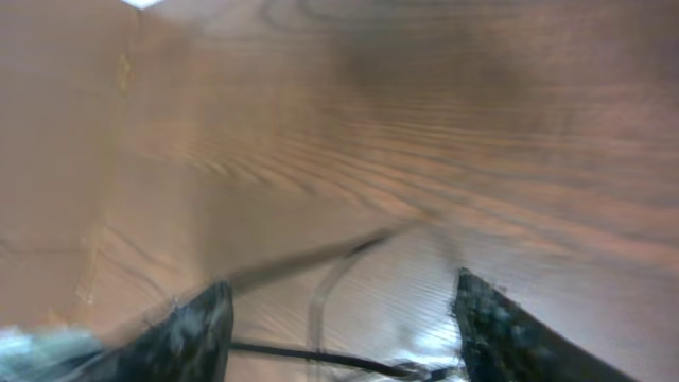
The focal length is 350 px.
Input: Quick one: depth of pixel (258, 263)? Use cm.
Output: 46.9 cm or so.
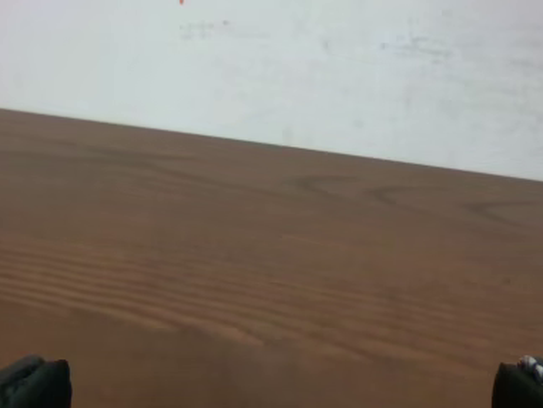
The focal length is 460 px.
Input: Quick one: depth of pixel (271, 126)? Use cm.
Output: 60.9 cm or so.
